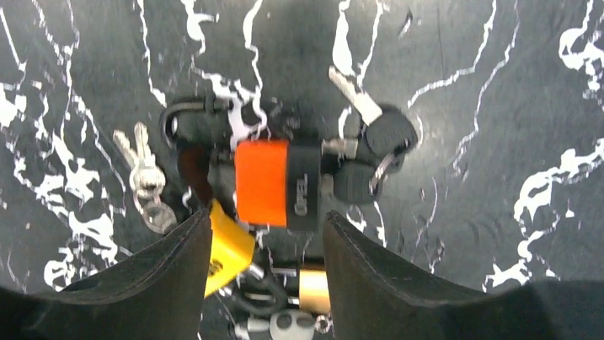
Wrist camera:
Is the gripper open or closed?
The gripper is open, with a clear gap between its two fingers.
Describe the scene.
A cluster of small items, including colorful padlock-like blocks and keys, lies on a dark surface with white marble-like veins. Some of the items touch or lie close together. Two dark gripper fingers reach in from the bottom of the view.
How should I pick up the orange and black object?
Grip it firmly across opposite sides of its block-shaped body, keeping clear of the items crowded around it.
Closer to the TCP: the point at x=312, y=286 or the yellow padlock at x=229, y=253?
The yellow padlock
